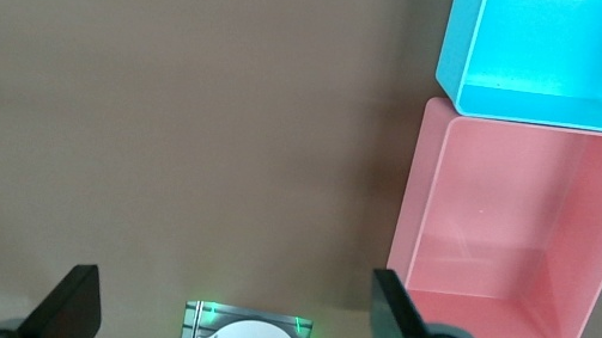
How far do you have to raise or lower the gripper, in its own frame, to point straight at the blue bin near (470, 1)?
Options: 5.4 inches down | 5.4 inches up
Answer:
5.4 inches up
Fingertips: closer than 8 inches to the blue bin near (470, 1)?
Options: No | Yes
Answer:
No
